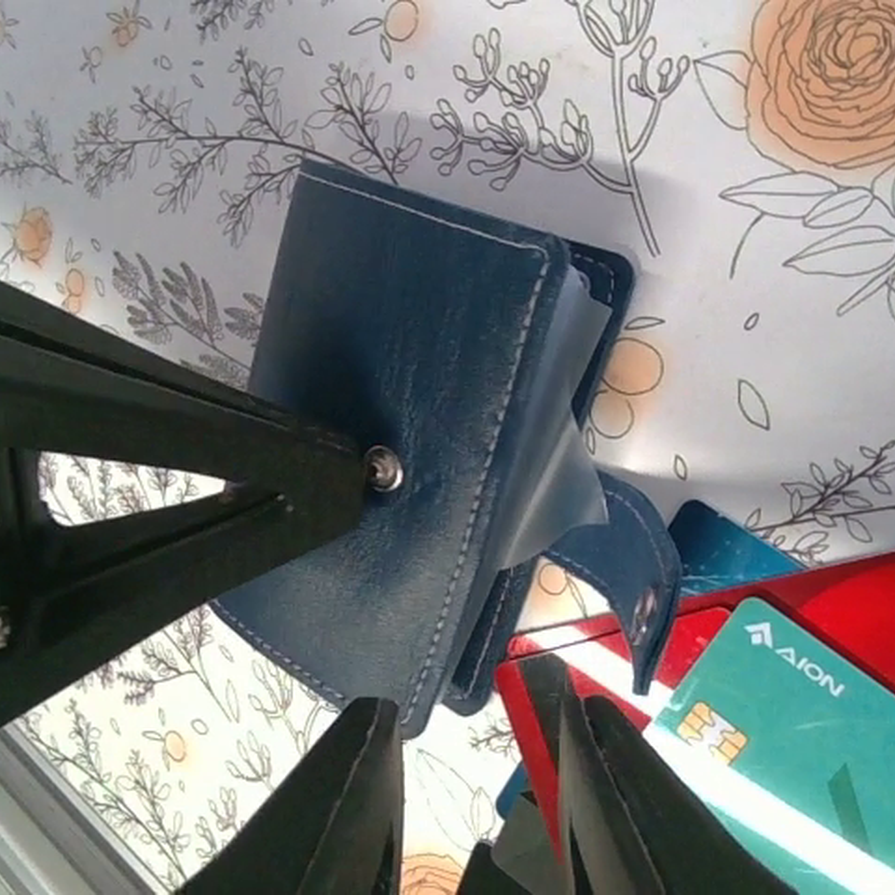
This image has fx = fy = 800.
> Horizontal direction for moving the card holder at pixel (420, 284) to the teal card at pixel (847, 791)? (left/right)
right
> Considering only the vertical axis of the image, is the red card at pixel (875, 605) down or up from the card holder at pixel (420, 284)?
down
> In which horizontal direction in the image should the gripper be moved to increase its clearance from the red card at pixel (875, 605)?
left
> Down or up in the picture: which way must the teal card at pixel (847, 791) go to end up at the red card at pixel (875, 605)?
up
